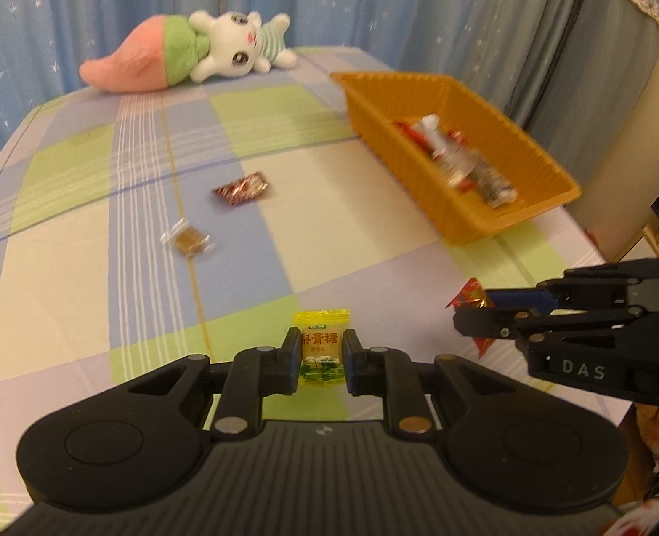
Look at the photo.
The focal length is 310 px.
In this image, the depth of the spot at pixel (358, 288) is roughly twenty-four centimetres.
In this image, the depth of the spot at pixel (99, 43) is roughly forty-one centimetres.
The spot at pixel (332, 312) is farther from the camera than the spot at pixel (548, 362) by six centimetres.
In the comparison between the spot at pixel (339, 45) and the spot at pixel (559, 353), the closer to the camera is the spot at pixel (559, 353).
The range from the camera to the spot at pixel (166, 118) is thirty-five centimetres.
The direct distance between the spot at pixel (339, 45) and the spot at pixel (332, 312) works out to seventy-seven centimetres.
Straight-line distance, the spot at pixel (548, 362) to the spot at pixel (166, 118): forty-seven centimetres.
